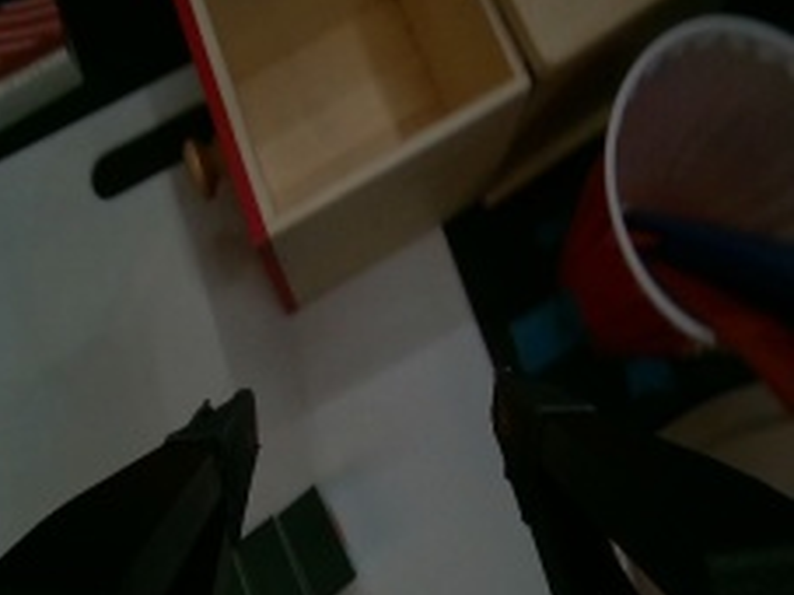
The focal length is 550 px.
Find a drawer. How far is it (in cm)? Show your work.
Location: (386, 194)
Edges: (218, 127), (496, 3)
Size in the image = √((496 - 218)² + (127 - 3)²) = 304 px
Physical size ≈ 12.5 cm
Distance = focal length · physical size / size in the image = 550 · 12.5 / 304 = 22.6 cm
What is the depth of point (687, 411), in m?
0.292
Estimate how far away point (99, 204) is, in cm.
31.6
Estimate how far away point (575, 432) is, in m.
0.107
